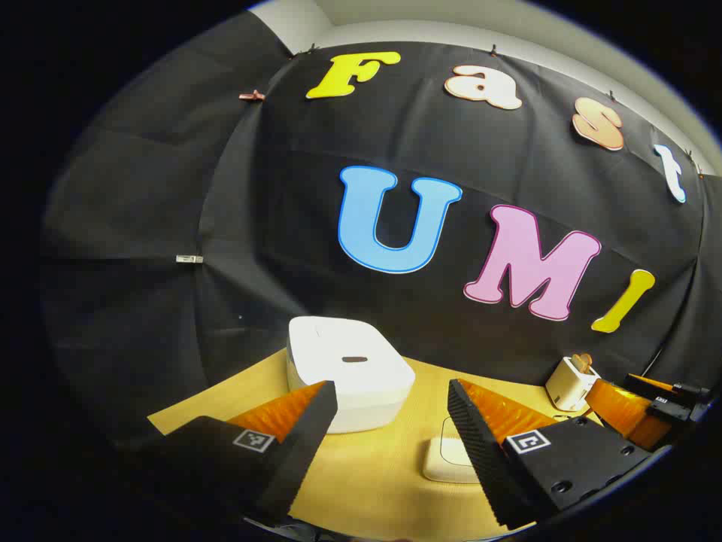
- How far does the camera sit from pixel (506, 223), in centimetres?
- 51.4 centimetres
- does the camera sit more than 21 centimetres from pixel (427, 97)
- yes
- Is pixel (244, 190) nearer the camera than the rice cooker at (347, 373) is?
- no
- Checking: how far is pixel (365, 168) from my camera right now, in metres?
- 0.608 metres
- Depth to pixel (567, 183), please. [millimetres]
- 420 millimetres
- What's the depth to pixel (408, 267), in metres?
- 0.653 metres
